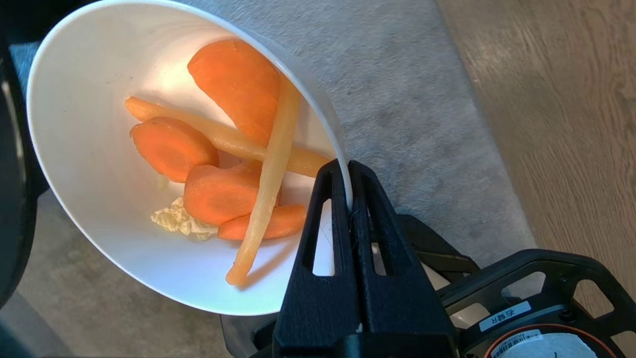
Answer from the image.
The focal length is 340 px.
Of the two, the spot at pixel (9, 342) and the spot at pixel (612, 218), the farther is the spot at pixel (9, 342).
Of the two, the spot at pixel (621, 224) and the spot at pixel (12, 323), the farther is the spot at pixel (12, 323).
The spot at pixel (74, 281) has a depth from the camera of one hundred two centimetres.
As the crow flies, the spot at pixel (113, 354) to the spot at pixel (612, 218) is one hundred forty-four centimetres.
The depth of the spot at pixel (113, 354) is one hundred nine centimetres.
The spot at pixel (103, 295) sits one hundred three centimetres from the camera.
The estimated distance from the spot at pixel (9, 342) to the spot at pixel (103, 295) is forty-nine centimetres.
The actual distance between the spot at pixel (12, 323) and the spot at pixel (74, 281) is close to thirty-six centimetres.
